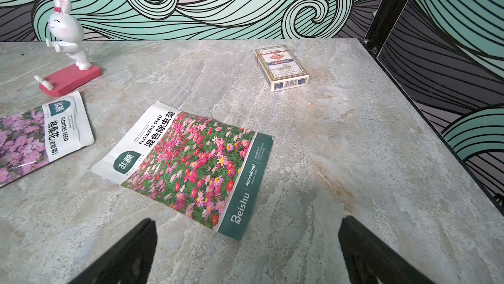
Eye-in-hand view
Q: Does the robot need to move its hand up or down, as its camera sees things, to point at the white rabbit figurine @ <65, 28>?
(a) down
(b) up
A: b
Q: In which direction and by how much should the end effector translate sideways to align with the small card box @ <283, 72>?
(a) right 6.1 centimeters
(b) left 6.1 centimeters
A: a
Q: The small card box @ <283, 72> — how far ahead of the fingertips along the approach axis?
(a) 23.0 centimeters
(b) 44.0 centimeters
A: a
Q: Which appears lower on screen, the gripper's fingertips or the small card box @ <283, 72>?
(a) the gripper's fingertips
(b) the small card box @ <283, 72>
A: a
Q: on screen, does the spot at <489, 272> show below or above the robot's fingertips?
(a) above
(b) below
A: b
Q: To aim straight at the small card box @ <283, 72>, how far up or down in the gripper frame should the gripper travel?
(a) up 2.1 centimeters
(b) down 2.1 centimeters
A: a
